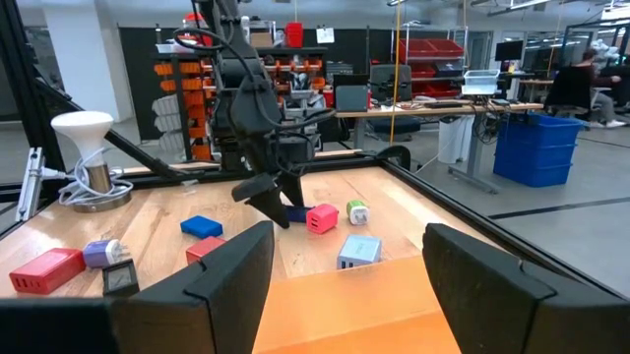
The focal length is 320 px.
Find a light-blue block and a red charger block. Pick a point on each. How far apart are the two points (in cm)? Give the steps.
Light-blue block: pixel (359, 254), depth ≈ 38.5 cm
Red charger block: pixel (53, 268), depth ≈ 37.0 cm
Difference in the image plane ≈ 36.1 cm
Depth difference = 38.5 − 37.0 = 1.5 cm
Straight-line distance = √(difference in the image plane² + depth difference²) = √(36.1² + 1.5²) = 36.1 cm
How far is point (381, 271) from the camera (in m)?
0.30
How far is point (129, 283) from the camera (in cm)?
36.3
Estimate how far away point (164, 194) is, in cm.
65.0
